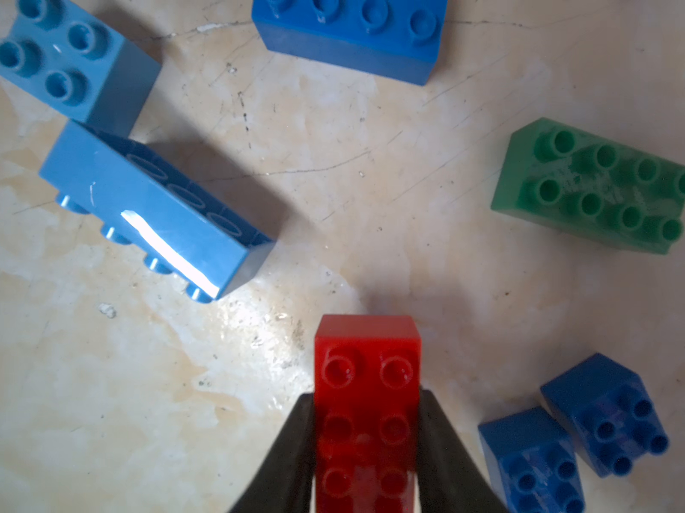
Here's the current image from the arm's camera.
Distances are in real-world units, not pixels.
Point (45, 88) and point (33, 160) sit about 1.6 inches from each other.
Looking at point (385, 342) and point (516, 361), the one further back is point (516, 361).
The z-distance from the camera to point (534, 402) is 5.1 inches.
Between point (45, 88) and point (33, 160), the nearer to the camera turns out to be point (45, 88).
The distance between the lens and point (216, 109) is 4.7 inches.
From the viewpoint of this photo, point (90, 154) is 3.6 inches away.
